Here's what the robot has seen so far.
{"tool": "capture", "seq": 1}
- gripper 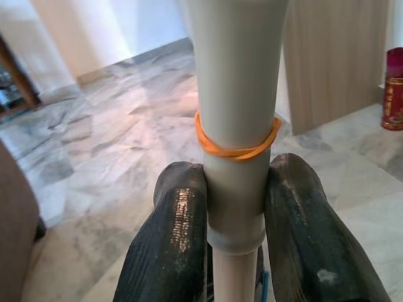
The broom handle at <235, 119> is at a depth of three inches.
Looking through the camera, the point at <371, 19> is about forty-four inches away.
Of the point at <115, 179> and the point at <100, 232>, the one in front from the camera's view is the point at <100, 232>.
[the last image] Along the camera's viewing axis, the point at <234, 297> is five inches out.
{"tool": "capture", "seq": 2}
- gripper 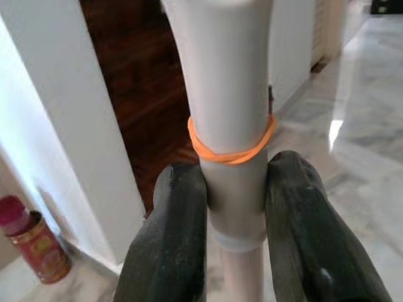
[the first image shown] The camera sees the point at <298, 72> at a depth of forty-six inches.
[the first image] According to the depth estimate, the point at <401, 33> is forty-four inches from the camera.
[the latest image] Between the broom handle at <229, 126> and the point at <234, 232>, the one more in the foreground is the broom handle at <229, 126>.
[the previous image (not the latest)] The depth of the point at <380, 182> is thirty-nine inches.
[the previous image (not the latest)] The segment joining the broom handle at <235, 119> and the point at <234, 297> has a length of three inches.
